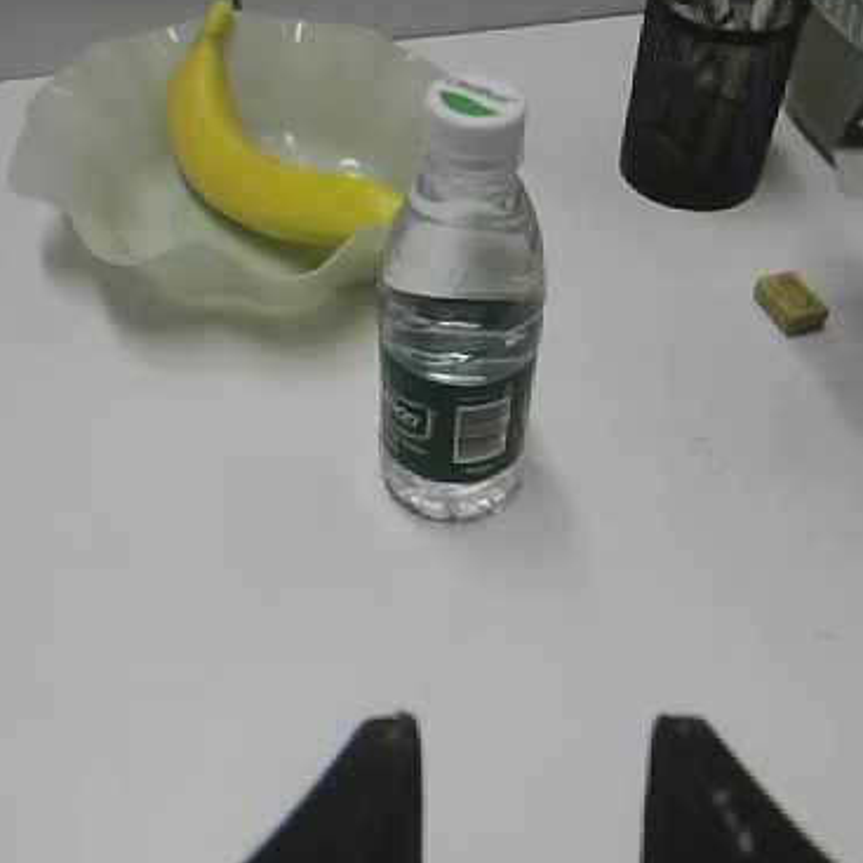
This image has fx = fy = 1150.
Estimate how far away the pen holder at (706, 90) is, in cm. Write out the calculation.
Actual size ≈ 7.4 cm
Edge pixels: (635, 75), (781, 97)
Apparent size = √((781 − 635)² + (97 − 75)²) = 148 px
Distance from the camera = focal length × actual size ÷ apparent size = 1150 × 7.4 ÷ 148 = 57.5 cm
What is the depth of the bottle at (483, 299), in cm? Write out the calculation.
Actual size ≈ 5.4 cm
Edge pixels: (382, 292), (542, 304)
Apparent size = √((542 − 382)² + (304 − 292)²) = 160 px
Distance from the camera = focal length × actual size ÷ apparent size = 1150 × 5.4 ÷ 160 = 38.8 cm
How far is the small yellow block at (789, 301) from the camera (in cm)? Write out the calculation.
Actual size ≈ 3.6 cm
Edge pixels: (767, 275), (815, 331)
Apparent size = √((815 − 767)² + (331 − 275)²) = 74 px
Distance from the camera = focal length × actual size ÷ apparent size = 1150 × 3.6 ÷ 74 = 55.9 cm
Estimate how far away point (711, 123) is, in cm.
58.0
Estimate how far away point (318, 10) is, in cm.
68.5
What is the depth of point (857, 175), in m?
0.46
